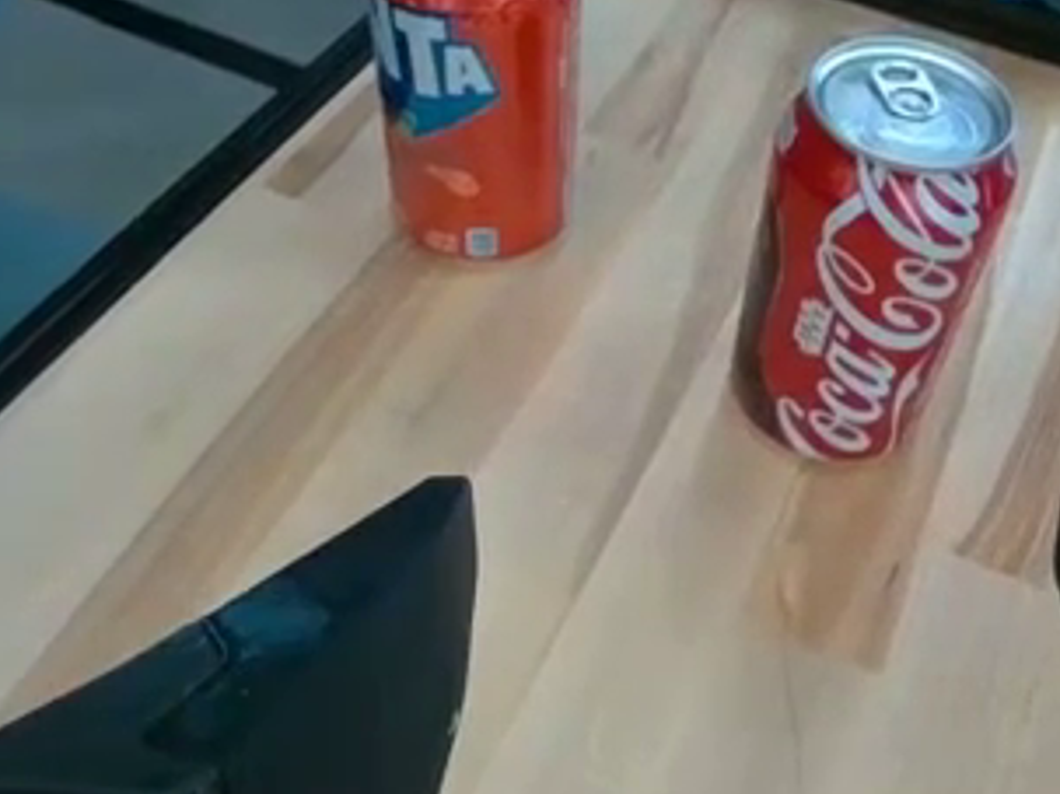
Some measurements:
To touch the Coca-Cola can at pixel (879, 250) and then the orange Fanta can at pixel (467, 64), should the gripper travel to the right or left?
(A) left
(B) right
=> (A) left
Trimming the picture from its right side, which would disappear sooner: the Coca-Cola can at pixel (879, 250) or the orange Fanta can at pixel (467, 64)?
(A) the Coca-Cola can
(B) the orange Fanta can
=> (A) the Coca-Cola can
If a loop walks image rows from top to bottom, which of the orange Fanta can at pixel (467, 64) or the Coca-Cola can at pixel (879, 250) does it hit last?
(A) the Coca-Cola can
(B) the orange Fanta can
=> (A) the Coca-Cola can
